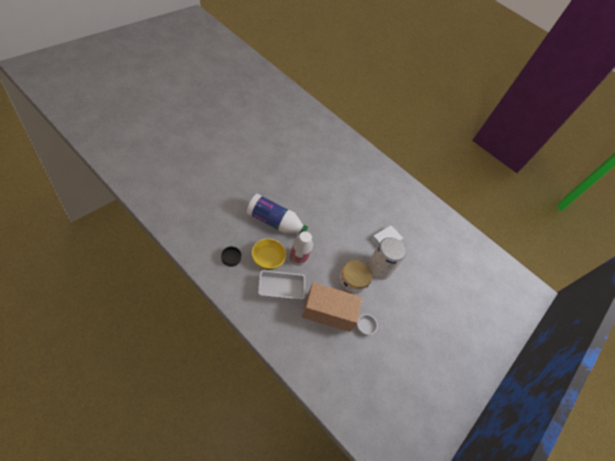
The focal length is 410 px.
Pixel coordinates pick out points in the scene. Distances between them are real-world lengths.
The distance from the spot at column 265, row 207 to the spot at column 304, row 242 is 164 millimetres.
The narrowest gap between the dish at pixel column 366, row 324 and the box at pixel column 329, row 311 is 9 millimetres.
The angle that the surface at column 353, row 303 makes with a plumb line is 90°.
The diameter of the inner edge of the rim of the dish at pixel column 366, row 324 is 49 millimetres.
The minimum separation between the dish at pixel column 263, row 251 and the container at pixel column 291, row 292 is 10 millimetres.
